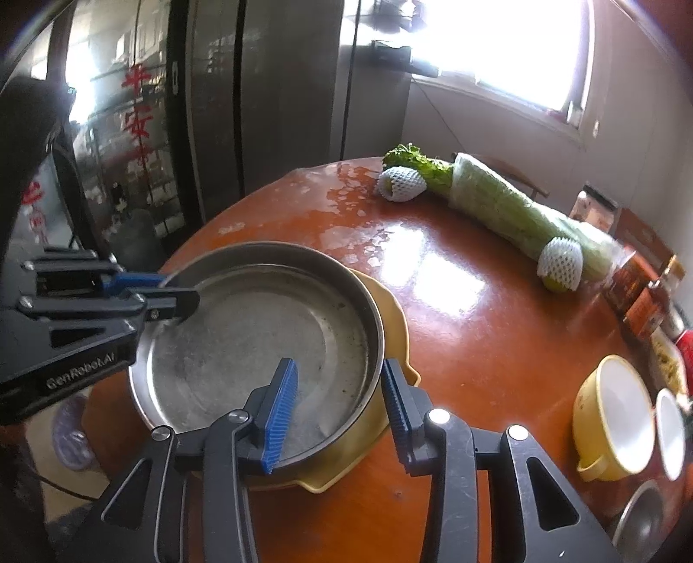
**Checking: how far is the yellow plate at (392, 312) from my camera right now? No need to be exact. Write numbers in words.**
fifteen centimetres

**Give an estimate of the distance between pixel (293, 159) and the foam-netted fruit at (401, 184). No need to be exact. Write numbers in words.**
sixty-eight centimetres

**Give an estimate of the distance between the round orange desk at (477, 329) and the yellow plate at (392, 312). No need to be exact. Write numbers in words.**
eleven centimetres

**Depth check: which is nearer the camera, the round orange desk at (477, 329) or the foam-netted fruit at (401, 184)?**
the round orange desk

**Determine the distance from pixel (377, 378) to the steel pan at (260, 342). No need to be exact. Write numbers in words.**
seven centimetres

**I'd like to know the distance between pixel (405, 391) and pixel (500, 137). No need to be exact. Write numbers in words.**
one hundred thirty-five centimetres

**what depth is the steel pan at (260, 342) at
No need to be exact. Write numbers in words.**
fourteen centimetres

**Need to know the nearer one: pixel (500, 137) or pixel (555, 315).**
pixel (555, 315)

